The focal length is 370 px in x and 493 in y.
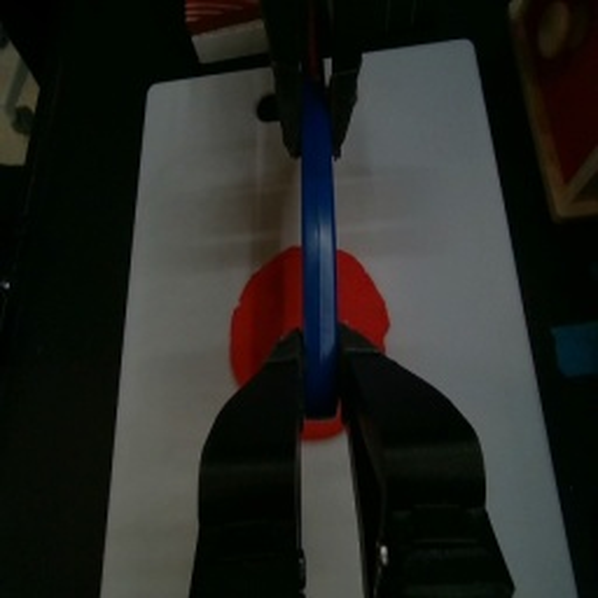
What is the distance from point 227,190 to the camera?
286 millimetres

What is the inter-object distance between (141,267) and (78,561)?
150mm

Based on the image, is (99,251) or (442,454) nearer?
(442,454)

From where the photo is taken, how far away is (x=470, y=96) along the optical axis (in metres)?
0.283

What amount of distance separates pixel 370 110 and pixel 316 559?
0.798ft

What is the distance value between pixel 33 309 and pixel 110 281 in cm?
6.3

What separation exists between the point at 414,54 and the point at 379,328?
18.2cm

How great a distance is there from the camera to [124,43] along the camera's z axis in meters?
0.350

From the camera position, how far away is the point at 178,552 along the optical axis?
219mm

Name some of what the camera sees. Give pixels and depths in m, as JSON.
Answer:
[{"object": "white board", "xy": [444, 281], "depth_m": 0.246}]

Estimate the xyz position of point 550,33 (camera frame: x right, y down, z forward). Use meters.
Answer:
(0.152, -0.121, 0.223)

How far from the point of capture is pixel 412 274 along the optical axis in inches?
9.84

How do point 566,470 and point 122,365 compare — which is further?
point 122,365

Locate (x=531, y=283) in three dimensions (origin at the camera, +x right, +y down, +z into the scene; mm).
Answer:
(152, -7, 240)

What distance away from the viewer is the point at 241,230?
0.275 metres

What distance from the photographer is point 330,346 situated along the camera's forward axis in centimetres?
12.2

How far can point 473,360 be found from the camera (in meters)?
0.230

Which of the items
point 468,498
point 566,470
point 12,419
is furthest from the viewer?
point 12,419
